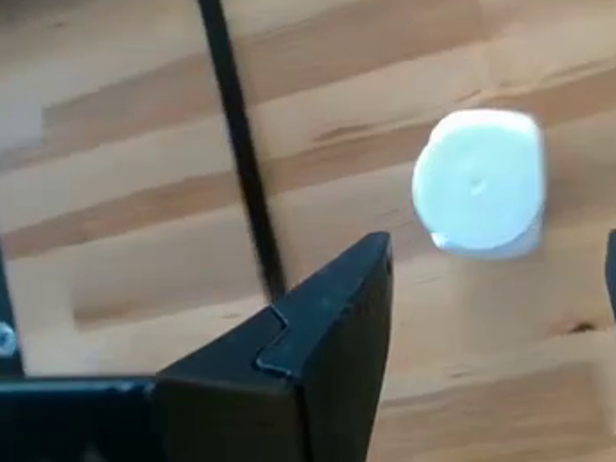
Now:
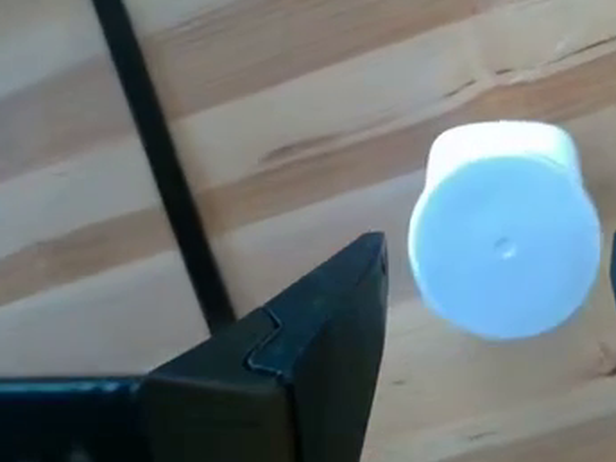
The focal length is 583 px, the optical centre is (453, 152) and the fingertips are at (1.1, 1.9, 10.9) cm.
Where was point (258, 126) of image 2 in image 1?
[314, 113]
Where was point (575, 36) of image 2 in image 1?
[561, 61]
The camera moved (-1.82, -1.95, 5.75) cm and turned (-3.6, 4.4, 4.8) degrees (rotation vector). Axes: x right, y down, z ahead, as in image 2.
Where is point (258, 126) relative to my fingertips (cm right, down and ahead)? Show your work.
Same point in image 1: (314, 113)
Lens distortion: small
Corrected for the turn = (314, 113) rotated by (3.6, -4.4, -4.8) degrees = (260, 89)
Parallax in y = 89 - 126 = -37 px
Pixels from centre = 89 - 152 = -63 px
Depth = (focal length * move down - pixels from centre * move ahead) / parallax = (583 * (-1.95) - (-63) * 5.75) / (-37) = (-1136.85 - (-362.25)) / (-37) = -774.6 / (-37) = 20.9 cm
Right of the camera = (x - centre x) * depth / focal length = (258 - 453) * 20.9 / 583 = -7.0 cm
Down from the camera = (y - centre y) * depth / focal length = (126 - 152) * 20.9 / 583 = -0.9 cm
Offset = (right, down, depth) - fingertips = (-7.0, -0.9, 20.9) - (1.1, 1.9, 10.9) = (-8.1, -2.8, 10.0) cm
Between the fingers? no
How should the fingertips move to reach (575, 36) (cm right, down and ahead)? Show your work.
Same point in image 1: (561, 61)
Lens distortion: small
Corrected for the turn = (561, 61) rotated by (3.6, -4.4, -4.8) degrees = (507, 17)
Parallax in x = 507 - 575 = -68 px
Pixels from centre = 507 - 453 = 54 px
Depth = (focal length * move right - pixels from centre * move ahead) / parallax = (583 * (-1.82) - 54 * 5.75) / (-68) = (-1061.06 - 310.5) / (-68) = -1371.56 / (-68) = 20.2 cm
Right of the camera = (x - centre x) * depth / focal length = (575 - 453) * 20.2 / 583 = 4.2 cm
Down from the camera = (y - centre y) * depth / focal length = (36 - 152) * 20.2 / 583 = -4.0 cm
Offset = (right, down, depth) - fingertips = (4.2, -4.0, 20.2) - (1.1, 1.9, 10.9) = (3.1, -5.9, 9.3) cm
Between the fingers? no
